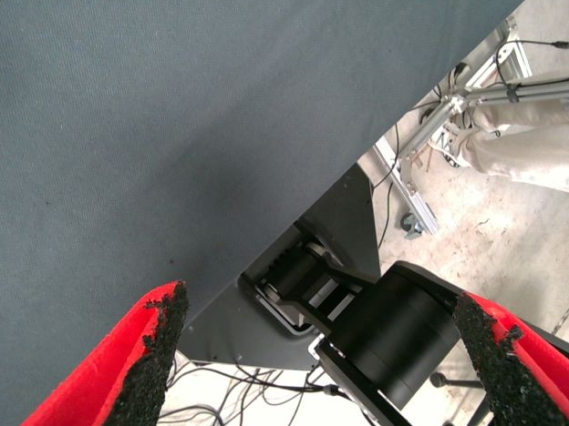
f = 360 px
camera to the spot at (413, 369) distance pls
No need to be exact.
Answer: About 416 millimetres
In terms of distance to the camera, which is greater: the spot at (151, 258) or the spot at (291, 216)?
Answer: The spot at (291, 216)
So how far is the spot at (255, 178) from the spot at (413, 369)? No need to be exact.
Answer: About 358 millimetres
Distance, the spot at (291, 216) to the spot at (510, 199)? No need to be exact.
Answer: About 1884 millimetres
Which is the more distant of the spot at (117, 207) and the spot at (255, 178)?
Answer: The spot at (255, 178)
